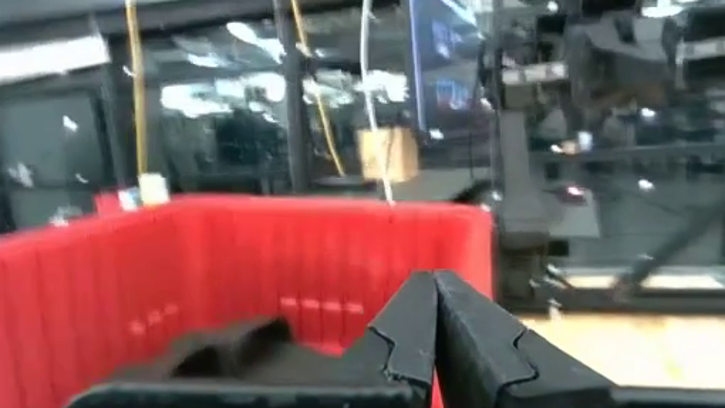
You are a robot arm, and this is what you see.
<question>Tell me whether pixel (196, 124) is closer to the camera than pixel (624, 57). Return a boolean.</question>
<answer>false</answer>
<question>distance from camera to pixel (498, 215)? A rough figure will do.</question>
<answer>around 72 cm</answer>
<question>Please compute the straight-line distance between pixel (64, 186) and pixel (498, 215). A rough figure will do.</question>
<answer>around 473 cm</answer>
<question>If I drew a straight line from pixel (624, 57) to pixel (127, 78), how long would it be? A rough figure will do.</question>
<answer>around 440 cm</answer>
<question>Would you say pixel (252, 100) or pixel (64, 186) is farther from the camera?</question>
<answer>pixel (64, 186)</answer>
